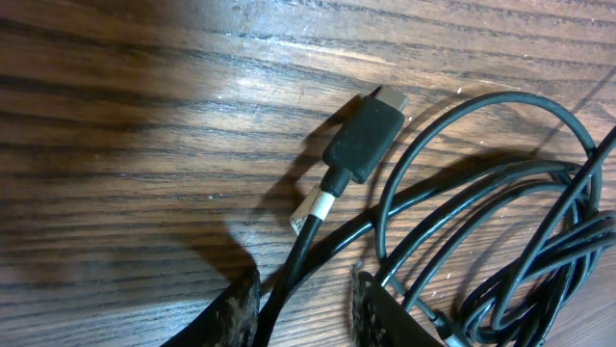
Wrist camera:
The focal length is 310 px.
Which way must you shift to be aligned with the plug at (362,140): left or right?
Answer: Right
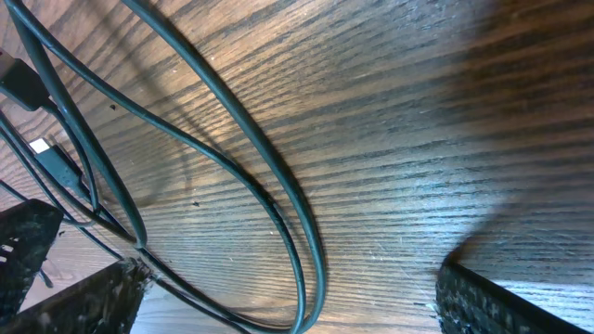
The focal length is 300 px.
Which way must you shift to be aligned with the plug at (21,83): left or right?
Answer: Left
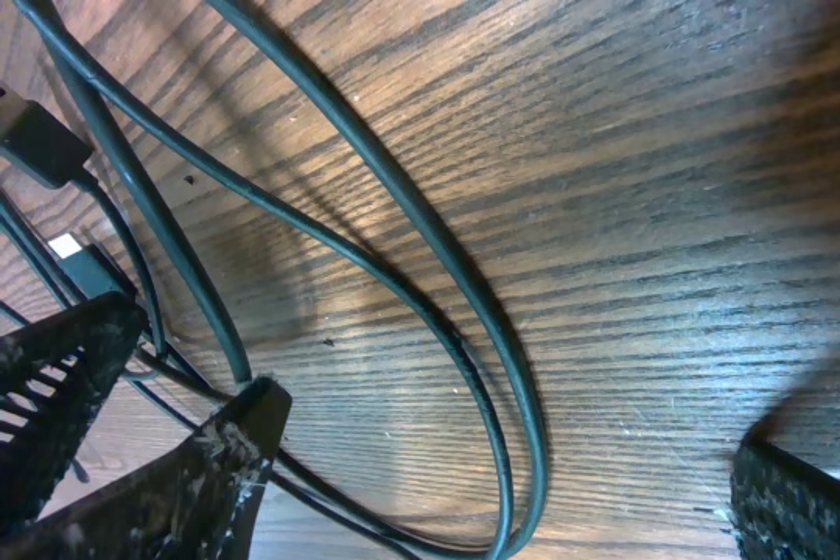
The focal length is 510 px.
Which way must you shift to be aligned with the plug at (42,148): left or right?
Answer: Left
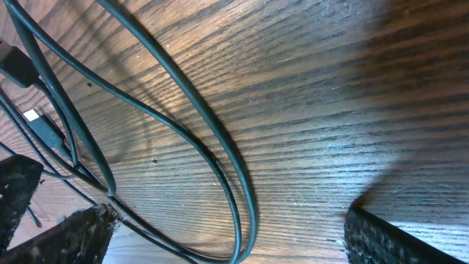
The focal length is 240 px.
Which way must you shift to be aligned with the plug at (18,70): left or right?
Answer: Left
